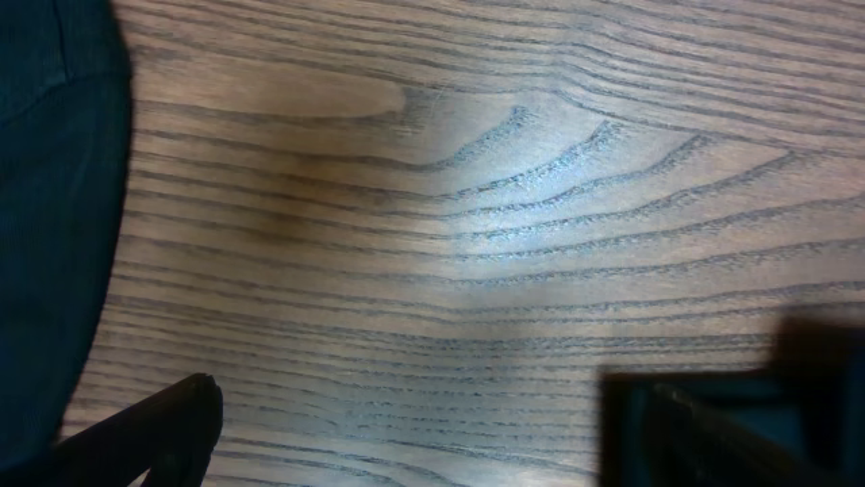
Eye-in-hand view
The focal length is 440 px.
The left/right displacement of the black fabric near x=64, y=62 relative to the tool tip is 11.0 cm to the left.
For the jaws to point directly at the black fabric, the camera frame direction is up.
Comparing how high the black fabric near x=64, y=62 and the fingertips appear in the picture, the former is higher.
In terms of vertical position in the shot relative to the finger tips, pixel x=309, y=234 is further up.
